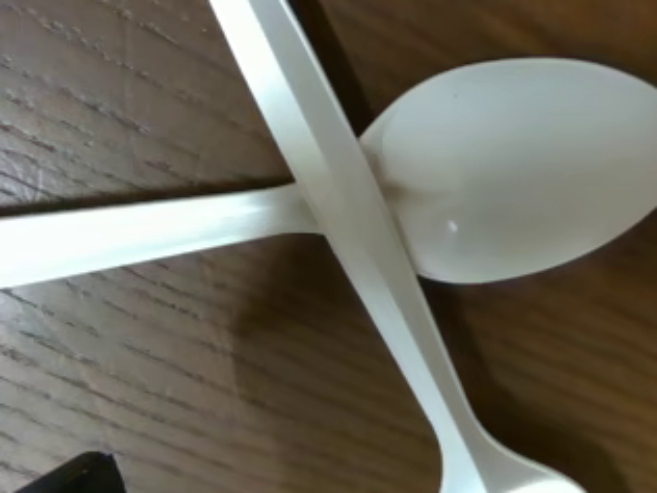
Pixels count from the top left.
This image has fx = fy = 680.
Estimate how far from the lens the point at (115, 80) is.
11.2 cm.

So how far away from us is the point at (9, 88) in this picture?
11.2 cm.

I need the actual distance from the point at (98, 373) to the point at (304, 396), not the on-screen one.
3.7 cm.

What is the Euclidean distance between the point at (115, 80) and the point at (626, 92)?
8.6 cm.

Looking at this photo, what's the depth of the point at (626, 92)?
11.3 cm.

